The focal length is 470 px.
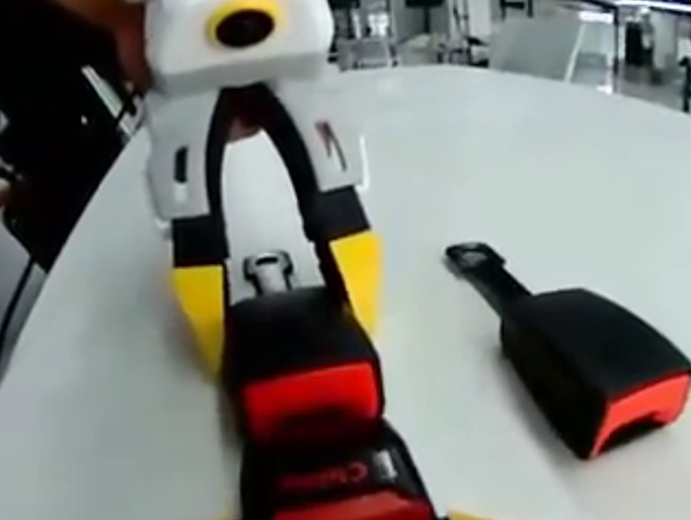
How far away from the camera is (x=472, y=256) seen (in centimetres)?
25.6

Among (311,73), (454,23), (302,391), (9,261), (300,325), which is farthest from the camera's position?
(454,23)

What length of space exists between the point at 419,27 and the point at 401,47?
0.659 metres

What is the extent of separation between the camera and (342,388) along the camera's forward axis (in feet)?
0.461

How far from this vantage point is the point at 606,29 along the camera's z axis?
4922 mm

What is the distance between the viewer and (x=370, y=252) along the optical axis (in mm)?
199

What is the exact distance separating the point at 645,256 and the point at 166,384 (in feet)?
0.964

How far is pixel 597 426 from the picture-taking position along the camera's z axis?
12.3 cm

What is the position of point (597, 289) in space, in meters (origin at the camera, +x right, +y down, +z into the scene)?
(0.139, 0.013, 0.230)

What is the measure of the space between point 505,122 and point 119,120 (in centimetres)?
81.1

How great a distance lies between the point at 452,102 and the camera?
2.580 ft

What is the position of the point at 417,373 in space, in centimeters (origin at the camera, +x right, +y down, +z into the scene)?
(2.9, 4.5, 18.2)

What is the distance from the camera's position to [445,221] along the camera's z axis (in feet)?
1.038

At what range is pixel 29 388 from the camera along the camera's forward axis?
0.600 feet

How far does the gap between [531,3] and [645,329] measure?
269.13 inches

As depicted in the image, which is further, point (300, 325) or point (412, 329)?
point (412, 329)

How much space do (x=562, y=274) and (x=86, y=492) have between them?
25.5cm

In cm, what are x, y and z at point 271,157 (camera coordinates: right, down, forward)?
(-8.1, -11.6, 50.9)

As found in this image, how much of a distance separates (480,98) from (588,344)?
0.788m

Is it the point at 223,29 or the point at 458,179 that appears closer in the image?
the point at 223,29

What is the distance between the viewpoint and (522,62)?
1462mm

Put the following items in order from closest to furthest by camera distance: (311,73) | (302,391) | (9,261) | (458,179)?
(302,391), (311,73), (9,261), (458,179)

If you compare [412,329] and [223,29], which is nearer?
[223,29]
